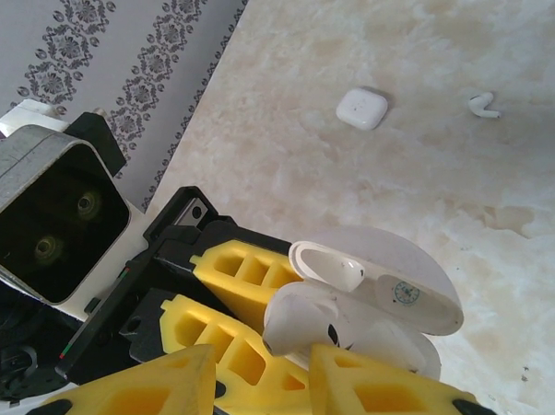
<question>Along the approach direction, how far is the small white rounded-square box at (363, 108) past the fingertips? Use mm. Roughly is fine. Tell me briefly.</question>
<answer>380 millimeters along the approach axis.</answer>
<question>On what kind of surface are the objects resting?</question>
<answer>They are resting on a pale, beige surface with a marbled pattern.</answer>
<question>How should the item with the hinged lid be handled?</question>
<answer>It should be gripped gently by its body, without putting strain on the hinge.</answer>
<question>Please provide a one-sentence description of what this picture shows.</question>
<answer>A gripper with yellow fingers is at an open white earbud case, while a smaller white rounded object and a single white earbud lie farther away.</answer>
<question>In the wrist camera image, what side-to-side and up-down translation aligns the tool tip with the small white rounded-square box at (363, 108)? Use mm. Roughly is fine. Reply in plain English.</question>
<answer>125 millimeters to the right and 10 millimeters up to line up with the small white rounded-square box at (363, 108).</answer>
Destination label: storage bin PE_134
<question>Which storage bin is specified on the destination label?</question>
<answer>Storage bin PE_134</answer>
